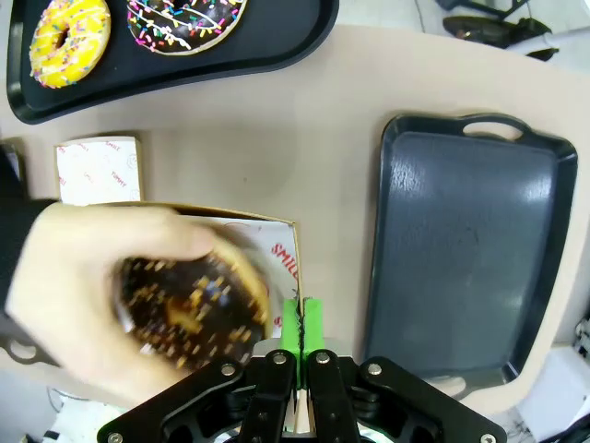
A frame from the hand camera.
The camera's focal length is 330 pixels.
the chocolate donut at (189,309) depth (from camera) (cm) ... 14.9
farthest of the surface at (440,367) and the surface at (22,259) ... surface at (440,367)
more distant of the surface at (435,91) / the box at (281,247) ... surface at (435,91)
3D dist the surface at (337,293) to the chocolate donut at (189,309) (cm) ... 27.5
